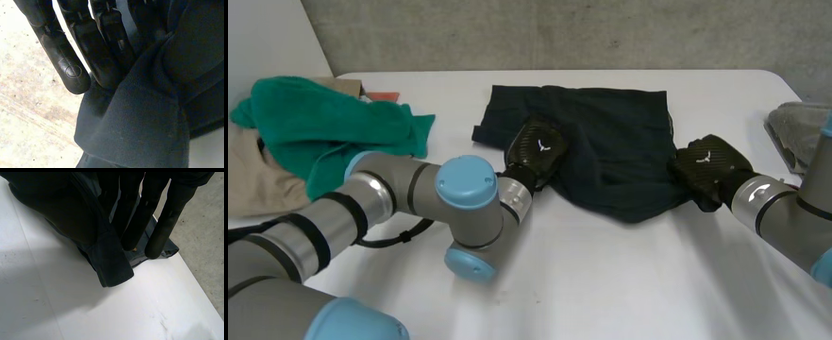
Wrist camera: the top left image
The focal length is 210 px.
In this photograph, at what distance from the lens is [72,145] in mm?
499

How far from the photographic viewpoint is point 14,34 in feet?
1.74

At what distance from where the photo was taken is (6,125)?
470 mm

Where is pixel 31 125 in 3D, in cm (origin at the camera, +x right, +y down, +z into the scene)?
(-18.4, 9.4, 48.5)

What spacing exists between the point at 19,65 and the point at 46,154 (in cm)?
22.1

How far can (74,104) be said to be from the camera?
528mm

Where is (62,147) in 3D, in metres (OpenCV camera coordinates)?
(-0.117, 0.150, 0.492)

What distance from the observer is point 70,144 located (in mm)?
499

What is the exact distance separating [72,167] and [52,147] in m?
0.07

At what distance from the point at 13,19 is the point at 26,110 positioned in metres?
0.23

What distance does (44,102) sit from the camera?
0.51 meters

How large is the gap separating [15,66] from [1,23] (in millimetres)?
115

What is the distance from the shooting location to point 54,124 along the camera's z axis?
0.50 m

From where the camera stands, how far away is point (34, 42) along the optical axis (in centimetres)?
53.9

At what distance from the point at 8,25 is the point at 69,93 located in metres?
0.22

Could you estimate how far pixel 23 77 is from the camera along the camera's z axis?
1.669 feet

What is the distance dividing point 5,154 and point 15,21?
1.047 ft

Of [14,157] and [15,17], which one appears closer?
[14,157]

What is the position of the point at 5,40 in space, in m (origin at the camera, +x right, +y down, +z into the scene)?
(-0.254, -0.104, 0.520)
